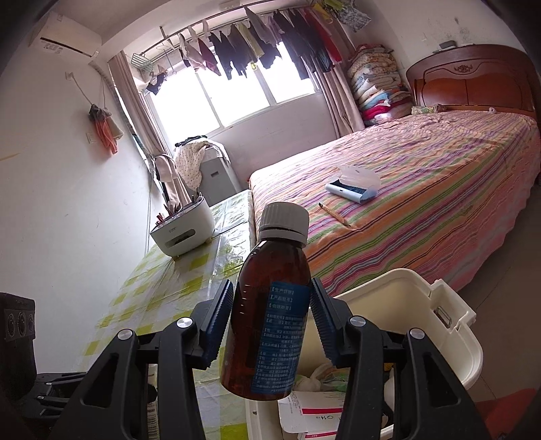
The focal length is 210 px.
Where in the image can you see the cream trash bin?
[453, 342]

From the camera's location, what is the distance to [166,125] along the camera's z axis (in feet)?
7.770

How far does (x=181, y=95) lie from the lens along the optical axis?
226.6 cm

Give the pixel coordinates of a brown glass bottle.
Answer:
(270, 314)

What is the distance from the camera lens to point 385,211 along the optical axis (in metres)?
0.356

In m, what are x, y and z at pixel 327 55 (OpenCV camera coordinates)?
(0.669, -2.062, 1.743)

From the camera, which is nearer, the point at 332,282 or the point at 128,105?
the point at 332,282

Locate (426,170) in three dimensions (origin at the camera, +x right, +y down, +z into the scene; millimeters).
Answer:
(395, -151, 404)

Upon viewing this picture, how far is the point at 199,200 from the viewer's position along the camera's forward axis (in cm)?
64.0

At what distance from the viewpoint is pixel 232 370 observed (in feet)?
0.288

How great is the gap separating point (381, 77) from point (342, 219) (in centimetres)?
255.4

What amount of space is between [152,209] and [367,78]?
8.798 feet

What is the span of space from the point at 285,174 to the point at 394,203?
71.4 centimetres

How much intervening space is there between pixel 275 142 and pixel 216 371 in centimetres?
283.5

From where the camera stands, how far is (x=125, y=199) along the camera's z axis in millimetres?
1152

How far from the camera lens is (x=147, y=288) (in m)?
0.520

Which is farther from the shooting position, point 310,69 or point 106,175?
point 310,69

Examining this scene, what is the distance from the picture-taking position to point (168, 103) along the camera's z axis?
2269 mm

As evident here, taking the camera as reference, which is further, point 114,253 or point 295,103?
point 295,103
